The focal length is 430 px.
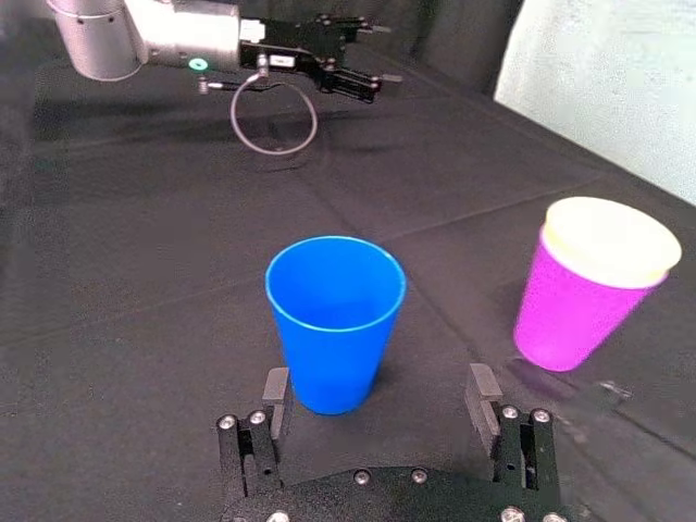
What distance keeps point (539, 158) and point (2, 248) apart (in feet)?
1.720

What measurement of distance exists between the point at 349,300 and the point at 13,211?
30.7cm

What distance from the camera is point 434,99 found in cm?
62.1

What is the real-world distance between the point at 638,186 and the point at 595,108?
402mm

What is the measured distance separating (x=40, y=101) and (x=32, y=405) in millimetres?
458

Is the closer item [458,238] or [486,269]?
[486,269]

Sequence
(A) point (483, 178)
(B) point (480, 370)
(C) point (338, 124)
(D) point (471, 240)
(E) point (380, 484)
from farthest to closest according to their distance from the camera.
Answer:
(C) point (338, 124) > (A) point (483, 178) > (D) point (471, 240) > (B) point (480, 370) > (E) point (380, 484)

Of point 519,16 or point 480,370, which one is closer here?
point 480,370

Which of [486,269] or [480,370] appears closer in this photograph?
[480,370]

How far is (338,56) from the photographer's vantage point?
0.391 metres

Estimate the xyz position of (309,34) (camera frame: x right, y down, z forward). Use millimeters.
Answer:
(-40, -218, 396)

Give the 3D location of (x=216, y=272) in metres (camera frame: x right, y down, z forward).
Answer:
(-0.099, 0.003, 0.313)

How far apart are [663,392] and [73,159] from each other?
0.528 metres

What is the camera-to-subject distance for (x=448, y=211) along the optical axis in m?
0.396

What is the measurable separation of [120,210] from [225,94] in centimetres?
28.8

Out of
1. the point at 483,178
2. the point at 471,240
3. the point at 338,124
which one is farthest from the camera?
the point at 338,124

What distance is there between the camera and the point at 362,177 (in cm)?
43.3

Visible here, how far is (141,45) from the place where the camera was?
1.184ft

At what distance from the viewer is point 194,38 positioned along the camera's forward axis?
0.362m

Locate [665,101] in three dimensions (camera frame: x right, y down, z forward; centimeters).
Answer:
(49.2, -26.2, 66.8)

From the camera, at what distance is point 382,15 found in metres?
0.821

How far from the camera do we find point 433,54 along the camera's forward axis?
89.2 cm

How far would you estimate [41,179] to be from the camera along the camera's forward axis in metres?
0.391
